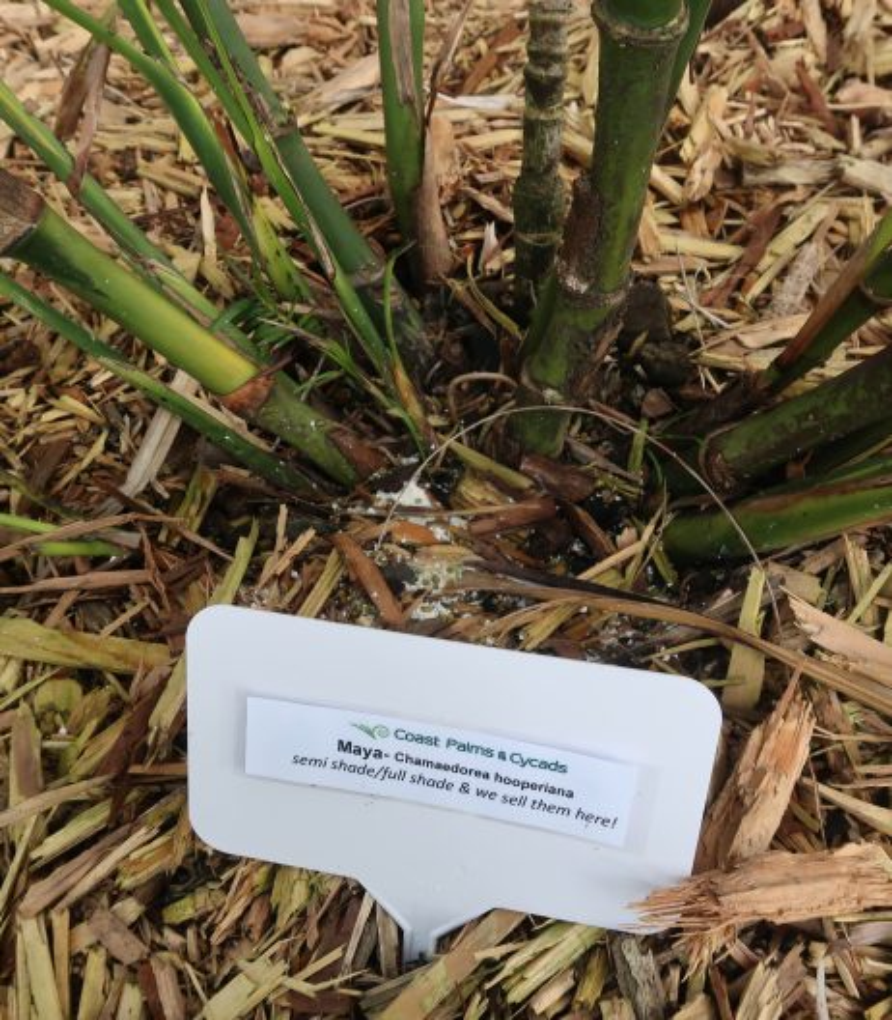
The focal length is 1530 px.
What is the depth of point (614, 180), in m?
0.281
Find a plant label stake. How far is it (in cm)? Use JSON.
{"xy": [446, 769], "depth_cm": 30.4}
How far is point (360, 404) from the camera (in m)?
0.388
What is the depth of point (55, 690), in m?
0.357
